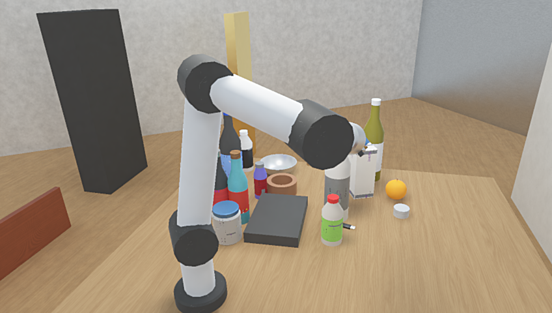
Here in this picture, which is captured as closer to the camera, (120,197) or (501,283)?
(501,283)

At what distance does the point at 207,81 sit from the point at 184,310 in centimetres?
50.5

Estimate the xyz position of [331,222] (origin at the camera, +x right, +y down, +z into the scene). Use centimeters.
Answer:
(14.8, 17.8, 99.6)

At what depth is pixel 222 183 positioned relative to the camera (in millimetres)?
1098

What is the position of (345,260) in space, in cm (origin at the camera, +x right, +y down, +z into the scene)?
(18.4, 27.3, 97.2)

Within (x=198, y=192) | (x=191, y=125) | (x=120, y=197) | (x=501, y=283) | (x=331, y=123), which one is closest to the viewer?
(x=331, y=123)

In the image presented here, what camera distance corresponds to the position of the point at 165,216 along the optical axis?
1188 millimetres

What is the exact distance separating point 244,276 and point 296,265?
138mm

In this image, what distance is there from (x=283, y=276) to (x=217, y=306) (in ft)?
0.60

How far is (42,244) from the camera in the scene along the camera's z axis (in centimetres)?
215.8

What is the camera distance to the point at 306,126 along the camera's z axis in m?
0.56

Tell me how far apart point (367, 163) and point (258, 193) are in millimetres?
376

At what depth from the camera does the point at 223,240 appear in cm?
103.1

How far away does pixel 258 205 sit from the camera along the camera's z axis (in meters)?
1.17

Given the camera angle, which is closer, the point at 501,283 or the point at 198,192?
the point at 198,192

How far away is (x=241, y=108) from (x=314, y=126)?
5.54 inches

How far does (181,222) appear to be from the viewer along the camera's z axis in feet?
2.48

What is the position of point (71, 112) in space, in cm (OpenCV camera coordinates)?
(-138.9, -29.9, 251.2)

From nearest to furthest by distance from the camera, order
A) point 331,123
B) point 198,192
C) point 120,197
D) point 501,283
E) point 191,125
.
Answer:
point 331,123 < point 191,125 < point 198,192 < point 501,283 < point 120,197

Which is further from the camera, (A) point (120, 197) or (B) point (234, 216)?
(A) point (120, 197)

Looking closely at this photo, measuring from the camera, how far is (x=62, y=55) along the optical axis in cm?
235.0

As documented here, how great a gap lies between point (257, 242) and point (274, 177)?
12.95 inches

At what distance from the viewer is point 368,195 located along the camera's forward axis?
4.126 ft
